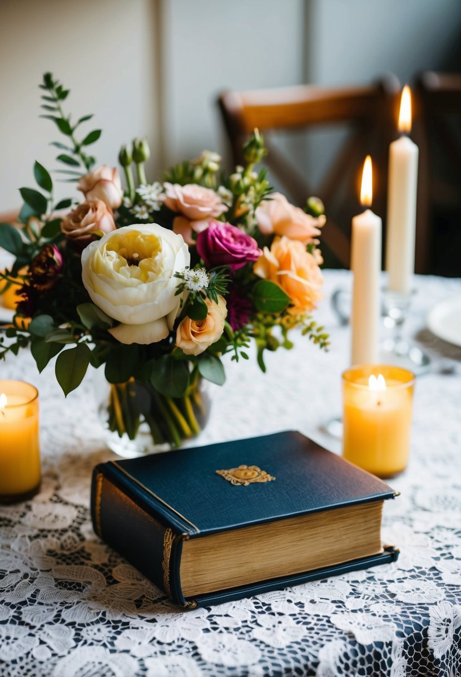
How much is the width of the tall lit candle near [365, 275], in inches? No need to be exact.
roughly 1 inch
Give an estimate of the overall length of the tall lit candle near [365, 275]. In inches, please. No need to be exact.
roughly 8 inches
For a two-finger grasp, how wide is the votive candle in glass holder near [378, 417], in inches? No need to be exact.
roughly 2 inches
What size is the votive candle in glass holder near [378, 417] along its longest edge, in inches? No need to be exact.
roughly 4 inches
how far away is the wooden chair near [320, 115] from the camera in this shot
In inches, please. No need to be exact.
roughly 78 inches
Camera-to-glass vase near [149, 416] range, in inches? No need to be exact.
roughly 40 inches
